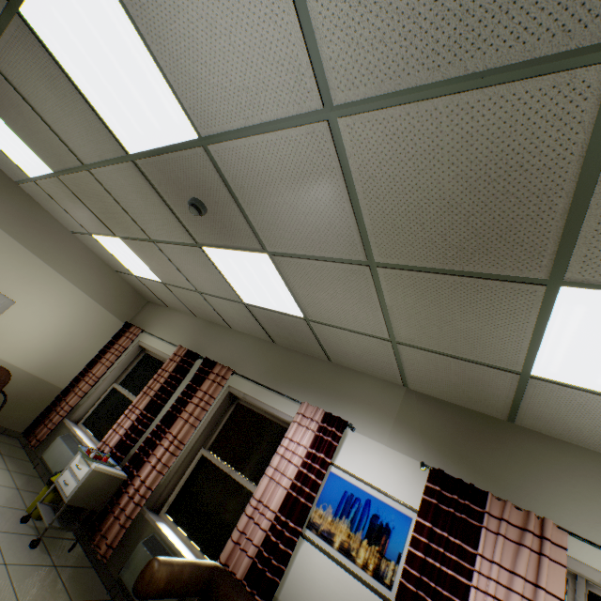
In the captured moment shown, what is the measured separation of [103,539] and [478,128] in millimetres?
5108

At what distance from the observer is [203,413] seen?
4.15 meters

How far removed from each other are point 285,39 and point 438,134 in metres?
0.76

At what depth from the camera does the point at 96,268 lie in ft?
19.5

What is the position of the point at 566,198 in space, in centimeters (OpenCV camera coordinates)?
(108, -41, 122)

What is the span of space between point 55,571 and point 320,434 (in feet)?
9.87

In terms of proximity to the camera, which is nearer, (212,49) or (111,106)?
(212,49)

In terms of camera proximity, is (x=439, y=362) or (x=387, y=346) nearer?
(x=439, y=362)

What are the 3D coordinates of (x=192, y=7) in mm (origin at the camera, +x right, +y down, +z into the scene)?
(-490, -1334, 1370)

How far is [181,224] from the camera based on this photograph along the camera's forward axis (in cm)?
310

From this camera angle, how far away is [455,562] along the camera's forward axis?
232 cm

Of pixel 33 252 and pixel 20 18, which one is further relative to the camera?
pixel 33 252

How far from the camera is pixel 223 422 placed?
14.0ft

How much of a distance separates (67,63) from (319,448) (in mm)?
3904

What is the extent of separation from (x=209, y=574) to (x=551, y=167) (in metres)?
3.68

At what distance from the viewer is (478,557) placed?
2281 millimetres

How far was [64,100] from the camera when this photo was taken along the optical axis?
2422 millimetres

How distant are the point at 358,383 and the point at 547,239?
8.94ft

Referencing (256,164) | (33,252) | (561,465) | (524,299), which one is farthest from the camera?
(33,252)

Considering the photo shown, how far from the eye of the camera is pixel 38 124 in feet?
9.68

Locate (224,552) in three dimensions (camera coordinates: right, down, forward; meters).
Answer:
(-0.73, 2.43, 2.90)

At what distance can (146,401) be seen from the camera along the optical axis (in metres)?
4.61

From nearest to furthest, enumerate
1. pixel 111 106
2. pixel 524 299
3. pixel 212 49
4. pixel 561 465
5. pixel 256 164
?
1. pixel 212 49
2. pixel 524 299
3. pixel 256 164
4. pixel 111 106
5. pixel 561 465
